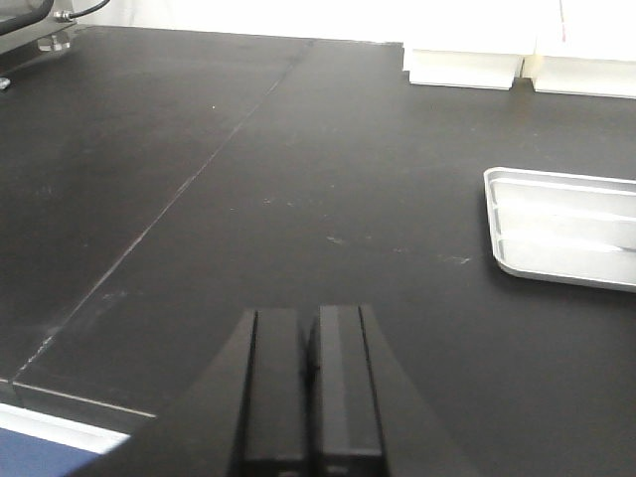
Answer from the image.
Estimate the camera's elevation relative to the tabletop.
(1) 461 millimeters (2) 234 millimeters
(2) 234 millimeters

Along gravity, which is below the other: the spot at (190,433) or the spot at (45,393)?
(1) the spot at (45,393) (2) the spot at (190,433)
(1) the spot at (45,393)

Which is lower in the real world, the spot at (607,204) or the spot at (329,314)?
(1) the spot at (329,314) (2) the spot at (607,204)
(2) the spot at (607,204)

